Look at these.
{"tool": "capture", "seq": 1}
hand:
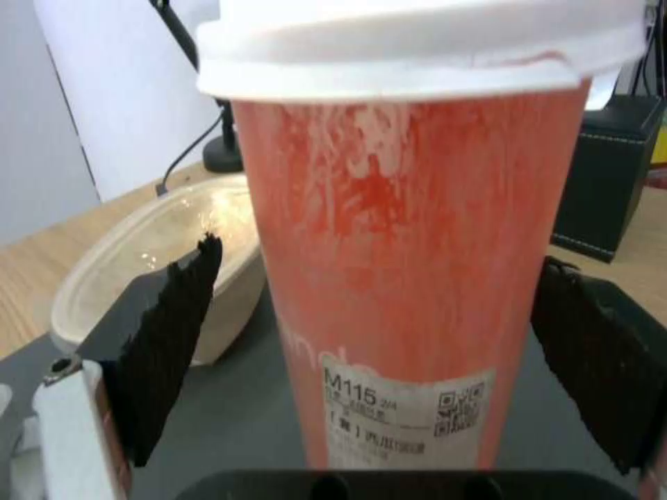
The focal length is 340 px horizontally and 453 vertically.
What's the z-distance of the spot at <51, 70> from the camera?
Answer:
The spot at <51, 70> has a depth from the camera of 795 millimetres.
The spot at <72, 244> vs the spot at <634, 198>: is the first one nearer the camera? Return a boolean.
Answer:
False
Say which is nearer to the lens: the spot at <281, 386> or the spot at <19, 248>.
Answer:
Between the spot at <19, 248> and the spot at <281, 386>, the nearer to the camera turns out to be the spot at <281, 386>.
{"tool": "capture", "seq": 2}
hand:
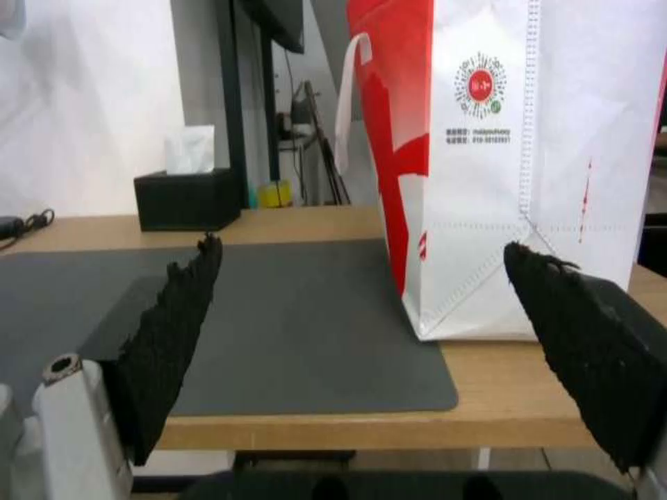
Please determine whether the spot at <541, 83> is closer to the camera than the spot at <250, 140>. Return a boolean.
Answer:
True
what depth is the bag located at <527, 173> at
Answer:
Along the camera's viewing axis, the bag located at <527, 173> is 321 millimetres out.
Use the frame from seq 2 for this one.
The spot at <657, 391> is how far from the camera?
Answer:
From the lens, the spot at <657, 391> is about 72 millimetres away.
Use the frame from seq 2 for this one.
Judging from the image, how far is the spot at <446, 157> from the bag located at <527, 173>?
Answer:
The direct distance between the spot at <446, 157> and the bag located at <527, 173> works out to 77 millimetres.
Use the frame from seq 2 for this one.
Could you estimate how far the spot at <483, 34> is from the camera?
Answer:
The spot at <483, 34> has a depth from the camera of 312 millimetres.
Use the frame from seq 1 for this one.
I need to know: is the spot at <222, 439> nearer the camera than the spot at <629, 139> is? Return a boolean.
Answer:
True
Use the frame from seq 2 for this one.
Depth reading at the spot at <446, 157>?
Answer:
The camera is separated from the spot at <446, 157> by 329 millimetres.
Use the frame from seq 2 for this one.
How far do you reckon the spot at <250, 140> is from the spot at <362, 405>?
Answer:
The actual distance between the spot at <250, 140> and the spot at <362, 405> is close to 1061 millimetres.
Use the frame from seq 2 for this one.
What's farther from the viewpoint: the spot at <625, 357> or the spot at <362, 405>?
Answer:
Comparing how far the spot at <625, 357> and the spot at <362, 405> are from the camera, the farther is the spot at <362, 405>.
